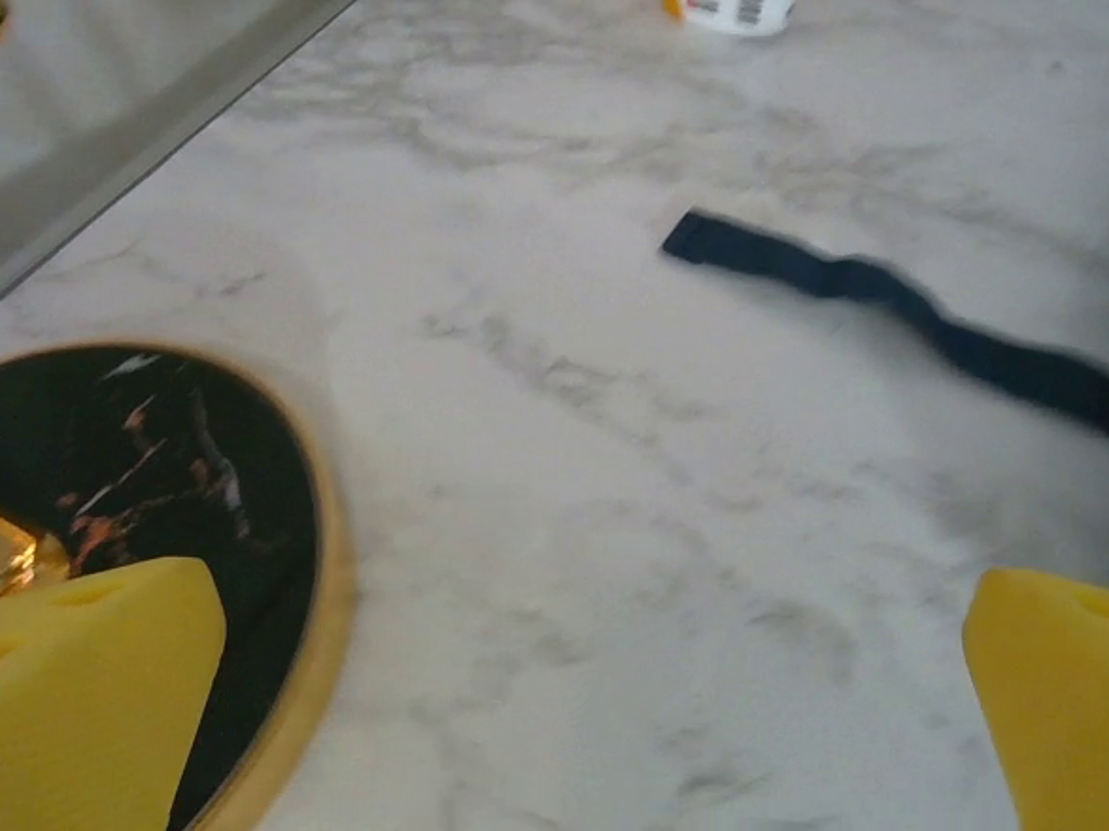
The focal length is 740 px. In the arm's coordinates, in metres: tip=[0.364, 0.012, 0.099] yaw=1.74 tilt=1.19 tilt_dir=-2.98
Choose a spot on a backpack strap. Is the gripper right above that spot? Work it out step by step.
Backpack strap: pixel (890, 293)
Going straight down, the gripper lands at: (586, 752)
Error right in the image ≈ 0.096 m
Error up in the image ≈ 0.133 m
Image right, in the arm's axes = (cos(yaw), sin(yaw)) = (cos(1.74), sin(1.74)) = (-0.168, 0.986)
Image up, in the arm's axes = (-sin(yaw), cos(yaw)) = (-0.986, -0.168)
Move = error right × image right + error up × image up = 0.096 × (-0.168, 0.986) + 0.133 × (-0.986, -0.168) = (-0.147, 0.072) m
Target = tip + move = (0.364, 0.012) + (-0.147, 0.072) = (0.217, 0.084) m
Length of the move = √((-0.147)² + 0.072²) = 0.164 m
Lined up (within 0.02 m)? 0.164 ≥ 0.02, so no
